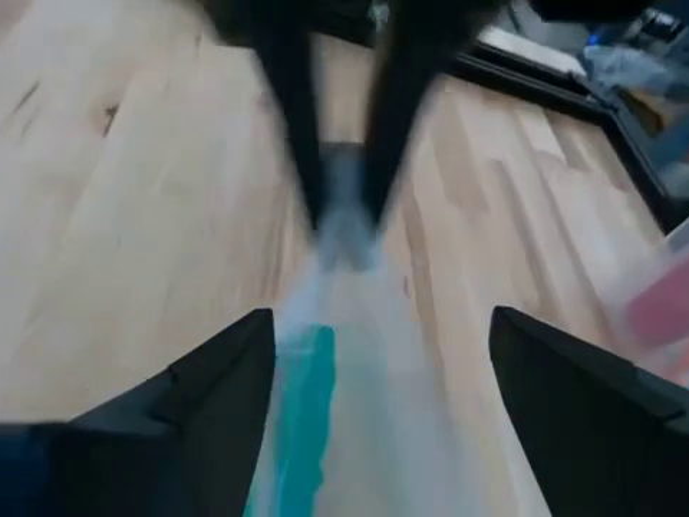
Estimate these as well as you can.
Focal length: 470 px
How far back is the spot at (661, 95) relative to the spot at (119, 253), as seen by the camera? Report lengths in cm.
About 133.2 cm
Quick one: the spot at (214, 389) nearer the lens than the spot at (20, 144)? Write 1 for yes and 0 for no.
1
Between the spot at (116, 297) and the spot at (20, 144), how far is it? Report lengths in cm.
About 12.5 cm
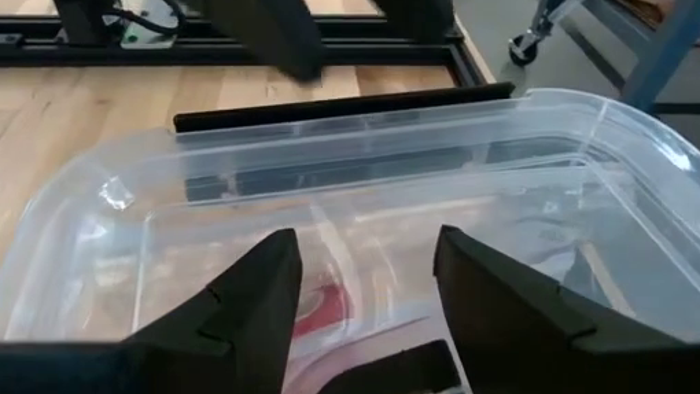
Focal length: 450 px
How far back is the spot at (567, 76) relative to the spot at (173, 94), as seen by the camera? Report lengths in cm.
About 127.2 cm
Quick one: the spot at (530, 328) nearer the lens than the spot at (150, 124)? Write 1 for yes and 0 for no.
1
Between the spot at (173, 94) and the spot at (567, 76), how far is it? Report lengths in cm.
About 158.8 cm
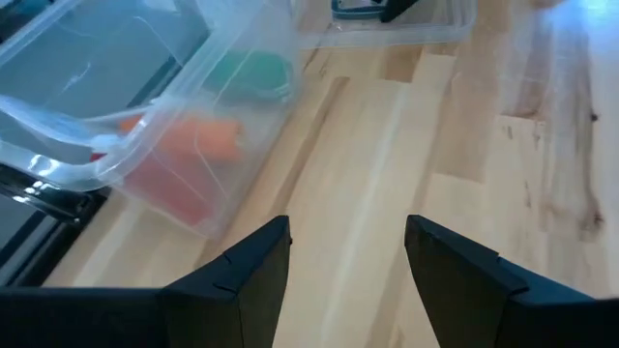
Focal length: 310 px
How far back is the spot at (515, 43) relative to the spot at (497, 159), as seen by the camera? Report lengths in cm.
About 7.3 cm
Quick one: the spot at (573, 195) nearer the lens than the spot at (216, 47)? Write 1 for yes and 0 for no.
0
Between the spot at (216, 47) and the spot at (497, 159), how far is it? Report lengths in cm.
About 25.9 cm
